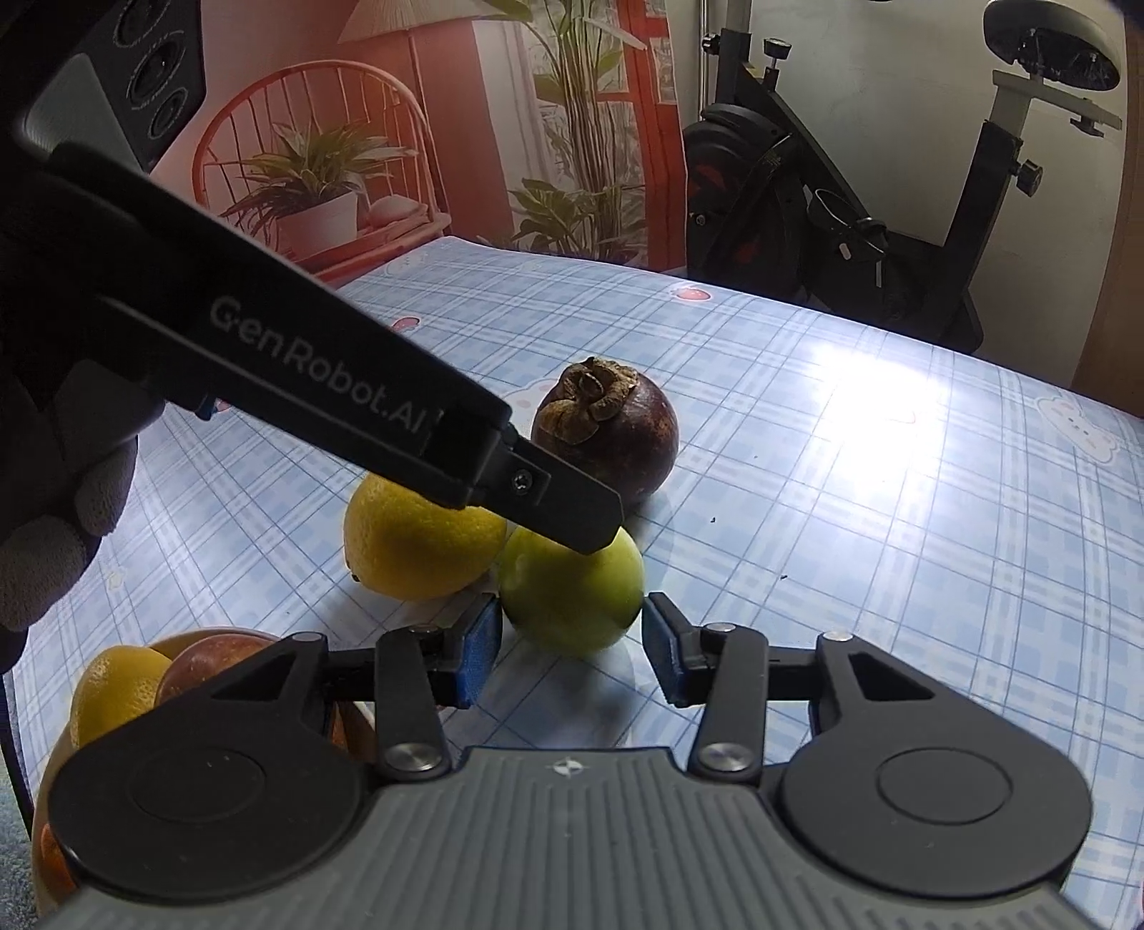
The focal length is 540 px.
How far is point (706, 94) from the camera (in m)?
1.016
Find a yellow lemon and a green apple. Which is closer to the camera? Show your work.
Yellow lemon: at (411, 547), depth: about 17.4 cm
Green apple: at (573, 601), depth: about 13.1 cm
Comparison: 13.1 < 17.4
Answer: green apple
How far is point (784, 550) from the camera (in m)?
0.196
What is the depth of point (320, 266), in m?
0.797
